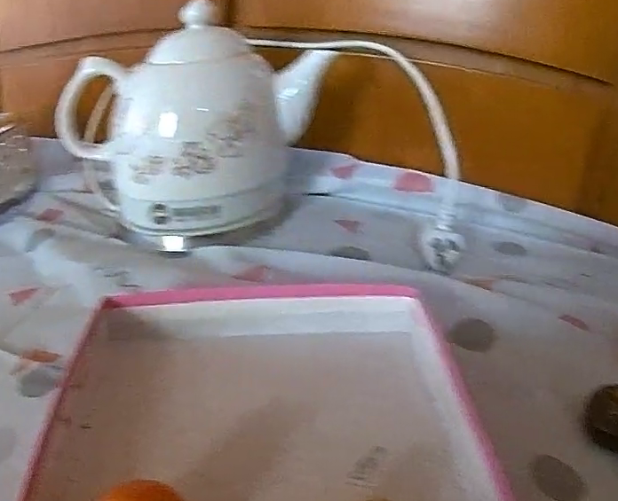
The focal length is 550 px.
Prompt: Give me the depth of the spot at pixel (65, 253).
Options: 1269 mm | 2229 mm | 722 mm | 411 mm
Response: 411 mm

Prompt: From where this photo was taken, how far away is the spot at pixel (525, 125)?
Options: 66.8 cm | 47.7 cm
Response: 47.7 cm

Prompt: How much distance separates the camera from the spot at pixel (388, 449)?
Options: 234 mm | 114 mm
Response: 234 mm

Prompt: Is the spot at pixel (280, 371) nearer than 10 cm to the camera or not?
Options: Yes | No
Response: No

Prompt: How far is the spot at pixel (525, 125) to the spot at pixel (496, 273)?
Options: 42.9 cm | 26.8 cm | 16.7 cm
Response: 16.7 cm

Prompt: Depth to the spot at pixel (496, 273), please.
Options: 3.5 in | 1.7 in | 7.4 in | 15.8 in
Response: 15.8 in

